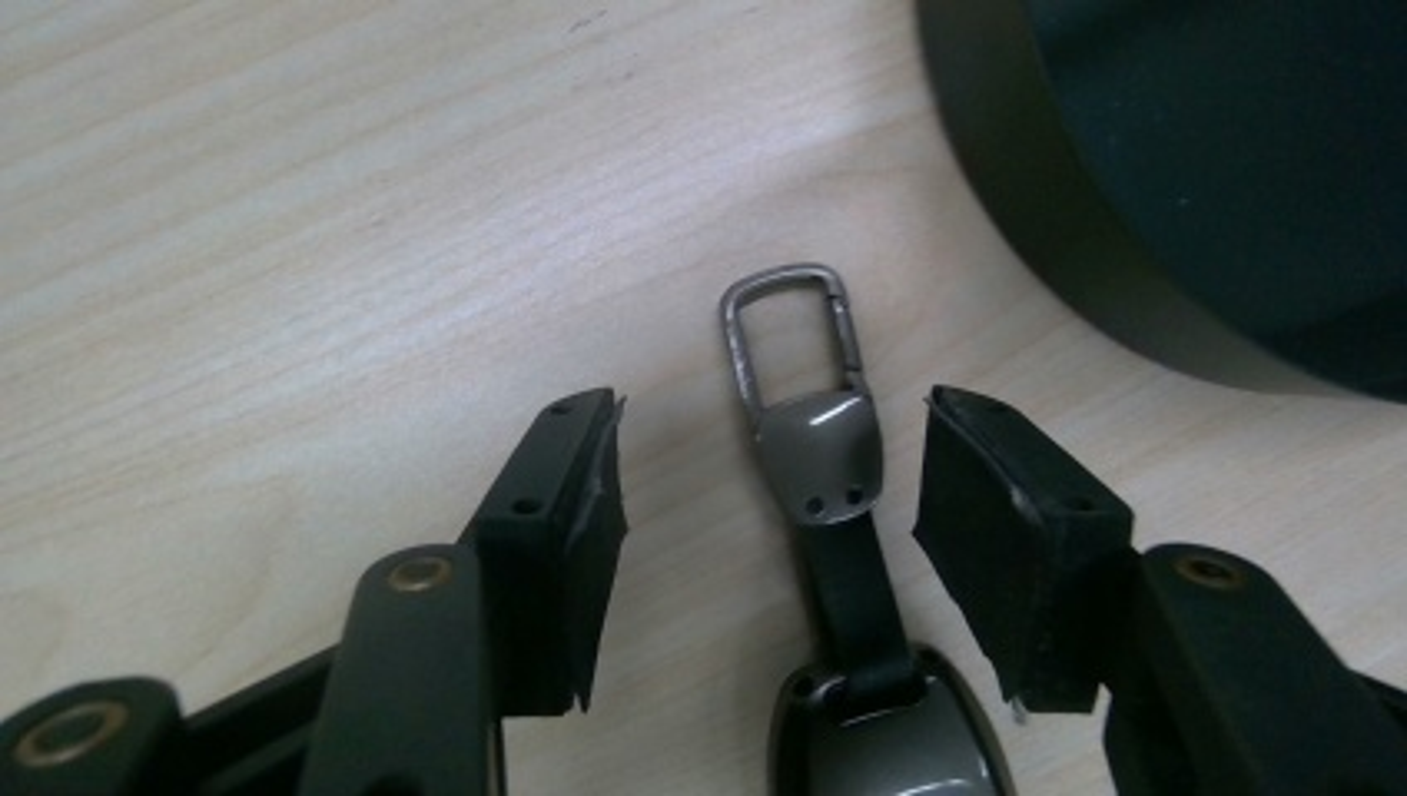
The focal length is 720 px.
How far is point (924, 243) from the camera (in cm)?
12.4
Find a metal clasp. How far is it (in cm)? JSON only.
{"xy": [817, 429], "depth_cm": 11.6}
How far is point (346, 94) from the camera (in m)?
0.116
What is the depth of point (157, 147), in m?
0.115
